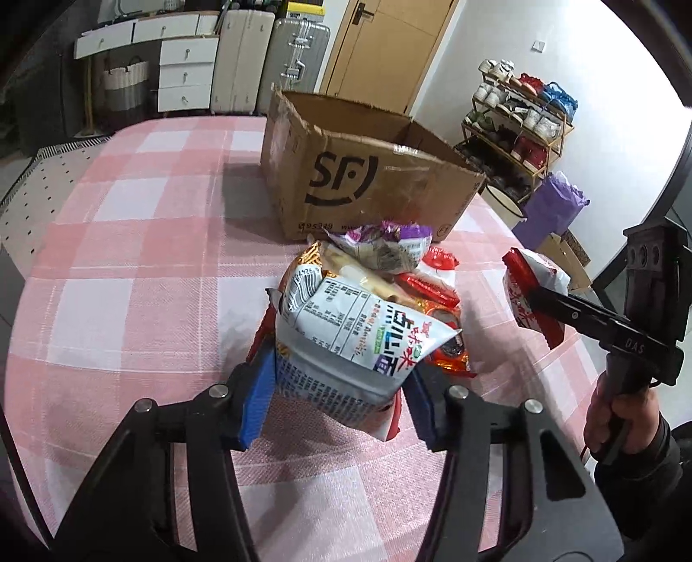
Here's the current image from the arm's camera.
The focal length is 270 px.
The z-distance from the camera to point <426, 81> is 2.63 metres.
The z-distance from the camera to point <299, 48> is 1.50 metres.
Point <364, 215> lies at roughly 0.31 metres from the camera.
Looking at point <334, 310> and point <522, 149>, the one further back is point <522, 149>.
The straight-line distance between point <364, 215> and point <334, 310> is 0.22 metres.
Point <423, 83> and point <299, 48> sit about 1.91 metres from each other.
